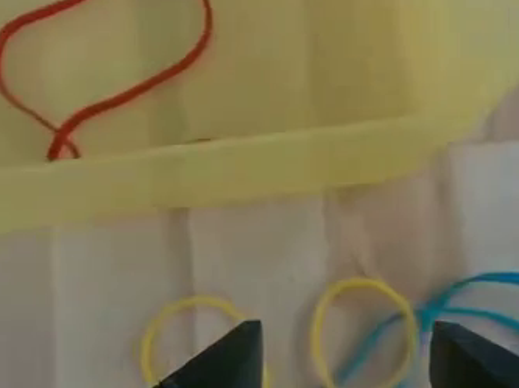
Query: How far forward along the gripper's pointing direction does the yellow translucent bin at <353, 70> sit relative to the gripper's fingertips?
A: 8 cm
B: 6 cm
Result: A: 8 cm
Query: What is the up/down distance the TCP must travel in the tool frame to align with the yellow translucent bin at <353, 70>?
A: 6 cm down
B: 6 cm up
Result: B: 6 cm up
